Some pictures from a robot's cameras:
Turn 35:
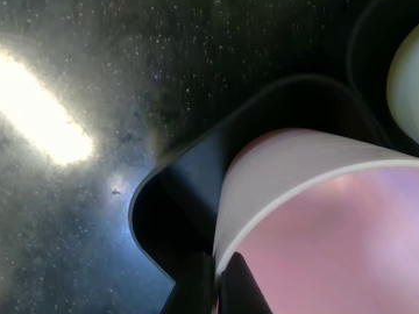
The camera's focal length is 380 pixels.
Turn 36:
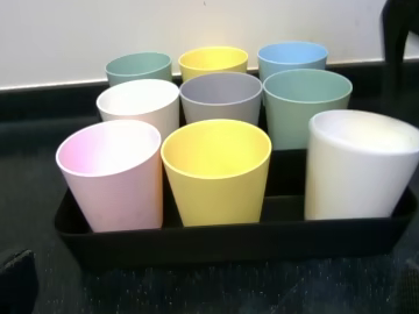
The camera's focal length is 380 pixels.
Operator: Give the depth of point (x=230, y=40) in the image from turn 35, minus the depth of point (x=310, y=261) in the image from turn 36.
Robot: -5.4in
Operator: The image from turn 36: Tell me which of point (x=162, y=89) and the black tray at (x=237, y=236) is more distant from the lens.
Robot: Point (x=162, y=89)
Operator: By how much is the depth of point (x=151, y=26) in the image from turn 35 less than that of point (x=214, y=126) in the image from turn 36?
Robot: 6.5in
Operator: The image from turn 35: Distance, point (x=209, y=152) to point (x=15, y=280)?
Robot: Around 5.0in
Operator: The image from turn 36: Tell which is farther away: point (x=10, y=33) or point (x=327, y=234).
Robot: Point (x=10, y=33)
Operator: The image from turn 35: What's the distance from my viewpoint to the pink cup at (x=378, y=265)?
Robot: Around 6.4in
